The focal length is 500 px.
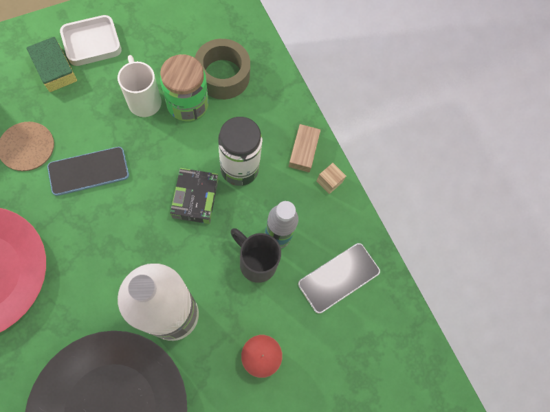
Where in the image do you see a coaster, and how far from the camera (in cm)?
(26, 146), 94.0 cm

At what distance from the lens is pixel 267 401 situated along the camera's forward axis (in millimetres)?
836

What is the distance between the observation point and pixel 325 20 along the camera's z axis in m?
1.834

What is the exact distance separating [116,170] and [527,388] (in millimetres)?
1329

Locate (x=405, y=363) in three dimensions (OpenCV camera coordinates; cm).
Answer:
(22.9, 27.7, 87.3)

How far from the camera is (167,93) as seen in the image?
0.900 m

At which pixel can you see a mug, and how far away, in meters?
(138,82), 0.974 meters

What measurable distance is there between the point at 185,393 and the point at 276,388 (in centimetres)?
15.3

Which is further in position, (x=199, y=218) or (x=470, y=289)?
(x=470, y=289)

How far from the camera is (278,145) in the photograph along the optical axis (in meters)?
0.985

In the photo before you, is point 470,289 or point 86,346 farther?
point 470,289

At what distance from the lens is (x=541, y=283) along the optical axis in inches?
62.23

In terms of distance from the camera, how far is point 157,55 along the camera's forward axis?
40.47 inches

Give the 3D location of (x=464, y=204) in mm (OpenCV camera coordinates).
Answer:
(628, -3, 1645)

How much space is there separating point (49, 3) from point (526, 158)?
1.548 metres

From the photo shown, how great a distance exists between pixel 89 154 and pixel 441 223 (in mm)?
1134

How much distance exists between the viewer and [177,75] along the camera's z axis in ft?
2.910

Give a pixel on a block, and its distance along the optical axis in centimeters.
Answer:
(304, 148), 96.0 centimeters

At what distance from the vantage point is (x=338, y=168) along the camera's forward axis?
94.0 cm

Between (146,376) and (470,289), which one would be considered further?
(470,289)
